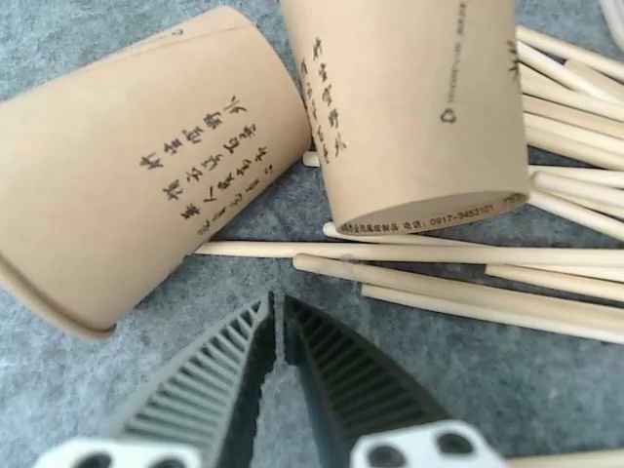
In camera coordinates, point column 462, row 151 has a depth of 3.9 in.
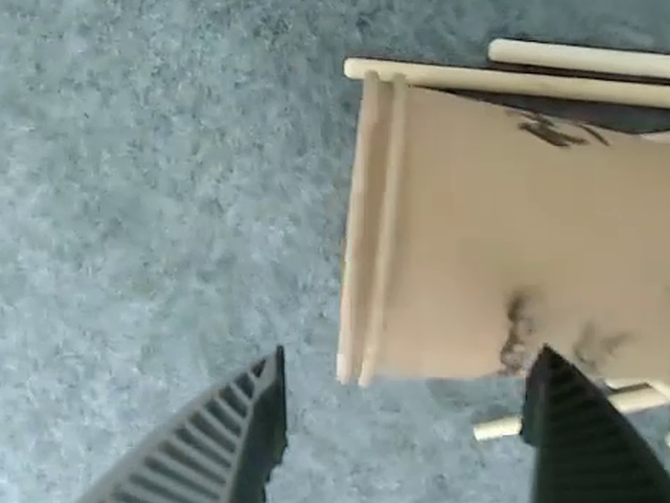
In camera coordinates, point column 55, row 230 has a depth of 8.5 in.
